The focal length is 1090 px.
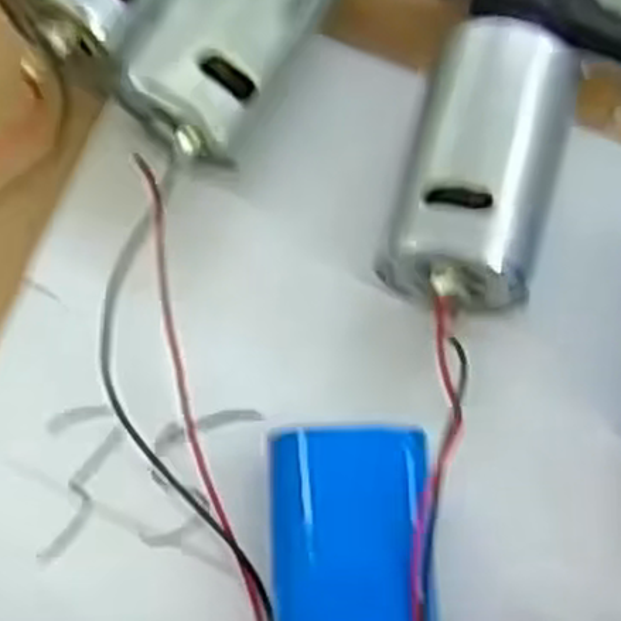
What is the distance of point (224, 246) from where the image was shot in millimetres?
270

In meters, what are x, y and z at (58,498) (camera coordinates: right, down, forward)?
(-0.059, 0.044, 0.248)

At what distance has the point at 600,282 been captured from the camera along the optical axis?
27.4 centimetres

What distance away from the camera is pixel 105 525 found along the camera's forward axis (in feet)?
0.812

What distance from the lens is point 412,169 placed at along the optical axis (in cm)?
25.0

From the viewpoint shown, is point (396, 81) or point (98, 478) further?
point (396, 81)

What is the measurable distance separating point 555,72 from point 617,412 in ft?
0.264

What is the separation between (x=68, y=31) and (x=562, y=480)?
154 mm

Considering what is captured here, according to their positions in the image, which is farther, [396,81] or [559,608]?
[396,81]

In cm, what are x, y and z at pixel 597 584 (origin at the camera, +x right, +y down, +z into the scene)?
(6.5, 6.2, 24.3)

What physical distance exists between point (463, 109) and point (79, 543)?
13.3cm

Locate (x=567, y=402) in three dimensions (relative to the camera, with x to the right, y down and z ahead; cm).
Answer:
(6.2, 2.2, 26.4)

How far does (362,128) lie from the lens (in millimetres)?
279

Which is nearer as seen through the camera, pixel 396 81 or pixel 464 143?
pixel 464 143

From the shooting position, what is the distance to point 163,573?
0.245 m

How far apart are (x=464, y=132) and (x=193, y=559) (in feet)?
0.378

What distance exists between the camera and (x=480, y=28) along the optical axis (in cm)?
25.8

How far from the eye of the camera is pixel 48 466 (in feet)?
0.819

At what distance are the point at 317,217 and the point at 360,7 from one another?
0.059 metres

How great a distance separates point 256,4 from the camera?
247mm
